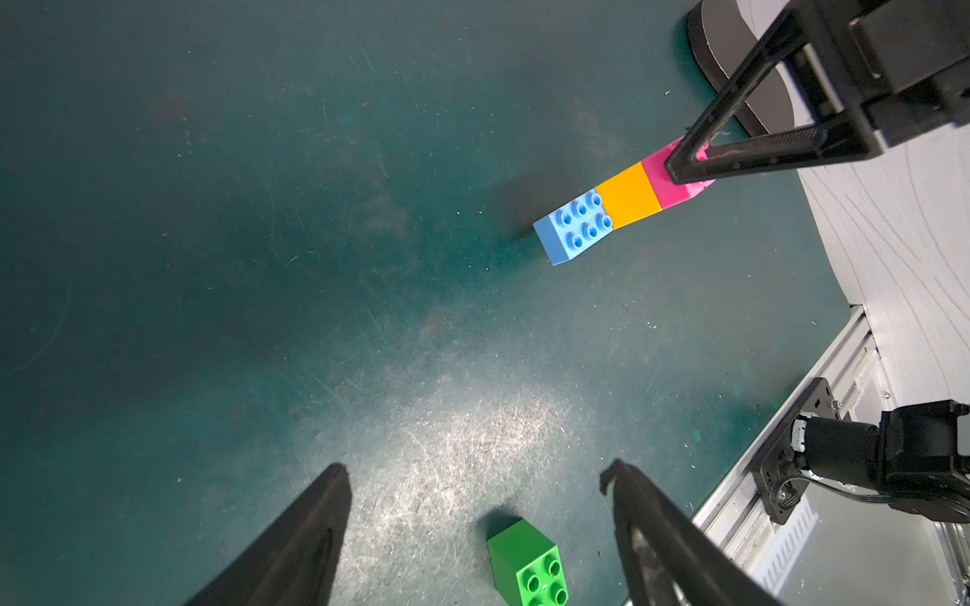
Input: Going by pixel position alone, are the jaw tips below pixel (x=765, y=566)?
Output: No.
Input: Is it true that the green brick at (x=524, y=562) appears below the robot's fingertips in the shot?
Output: Yes.
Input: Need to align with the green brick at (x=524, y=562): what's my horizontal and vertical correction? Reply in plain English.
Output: 25mm to the right and 134mm down, roughly.
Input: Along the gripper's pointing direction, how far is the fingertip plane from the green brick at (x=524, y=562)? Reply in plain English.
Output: Approximately 49mm.
